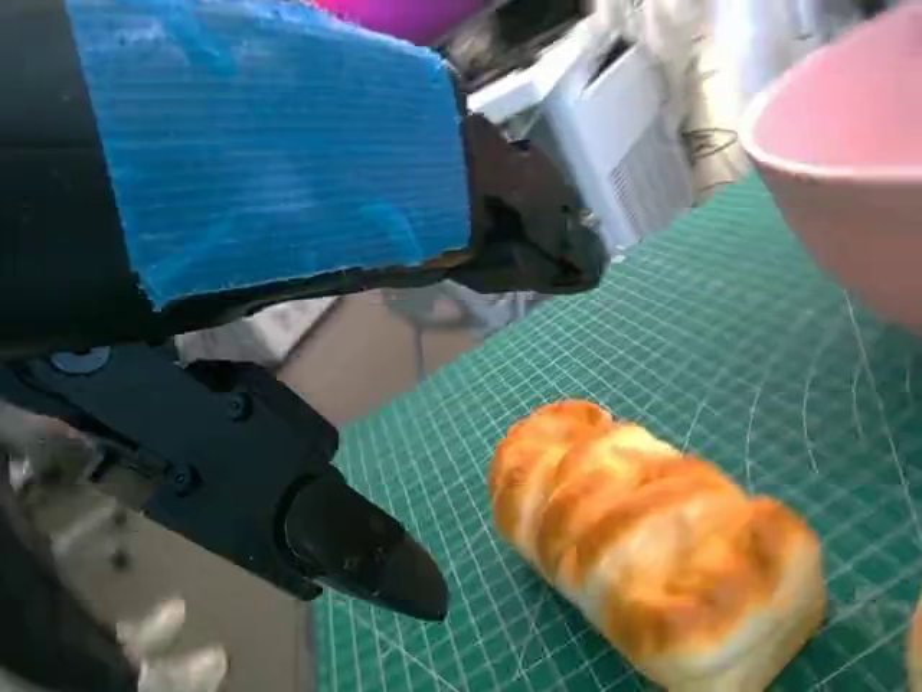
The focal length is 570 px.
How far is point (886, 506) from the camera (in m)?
0.17
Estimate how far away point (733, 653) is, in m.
0.13
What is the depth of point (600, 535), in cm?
15.4
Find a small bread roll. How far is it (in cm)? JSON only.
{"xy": [696, 575], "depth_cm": 13.9}
